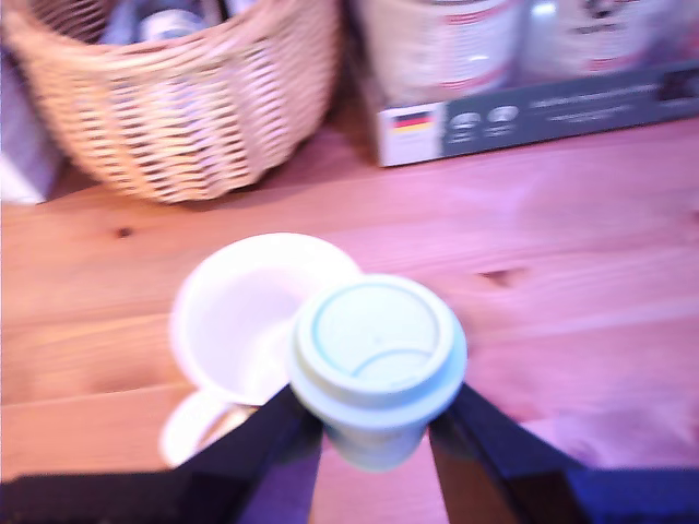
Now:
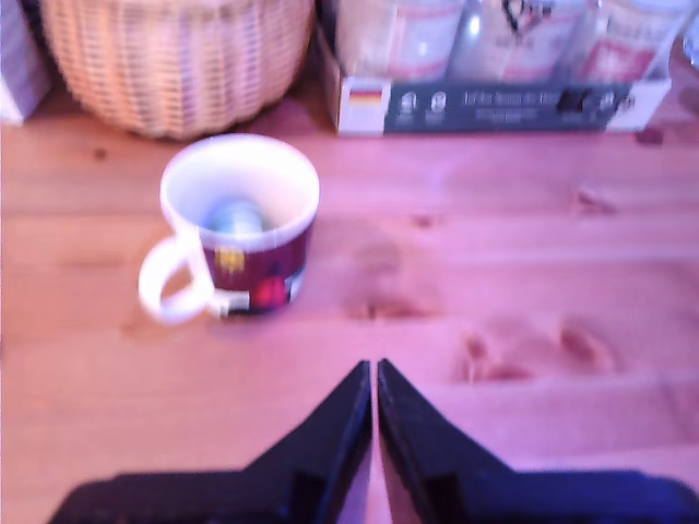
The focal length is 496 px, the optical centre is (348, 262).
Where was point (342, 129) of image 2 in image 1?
[387, 164]
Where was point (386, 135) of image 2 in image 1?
[442, 161]
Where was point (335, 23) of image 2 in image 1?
[367, 37]
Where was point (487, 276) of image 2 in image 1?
[588, 346]
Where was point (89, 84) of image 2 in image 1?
[96, 161]
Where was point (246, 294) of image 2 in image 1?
hidden
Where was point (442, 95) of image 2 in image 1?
[506, 109]
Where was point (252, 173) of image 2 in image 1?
[281, 267]
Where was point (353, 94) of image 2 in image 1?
[396, 122]
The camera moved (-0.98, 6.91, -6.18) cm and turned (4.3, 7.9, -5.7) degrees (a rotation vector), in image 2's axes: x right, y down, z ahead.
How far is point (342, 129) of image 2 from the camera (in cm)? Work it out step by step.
Match in image 1: (387, 164)
Lens distortion: small
Without the rotation = (387, 164) rotated by (-4.3, -7.9, 5.7) degrees = (326, 203)
Parallax in y = 203 - 129 = 74 px
Pixels from centre = 203 - 262 = -59 px
Depth = (focal length * move down - pixels from centre * move ahead) / parallax = (496 * 6.91 - (-59) * (-6.18)) / 74 = (3427.36 - 364.62) / 74 = 3062.74 / 74 = 41.4 cm
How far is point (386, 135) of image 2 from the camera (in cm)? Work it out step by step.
Match in image 1: (442, 161)
Lens distortion: small
Without the rotation = (442, 161) rotated by (-4.3, -7.9, 5.7) degrees = (379, 207)
Parallax in y = 207 - 135 = 72 px
Pixels from centre = 207 - 262 = -55 px
Depth = (focal length * move down - pixels from centre * move ahead) / parallax = (496 * 6.91 - (-55) * (-6.18)) / 72 = (3427.36 - 339.9) / 72 = 3087.46 / 72 = 42.9 cm
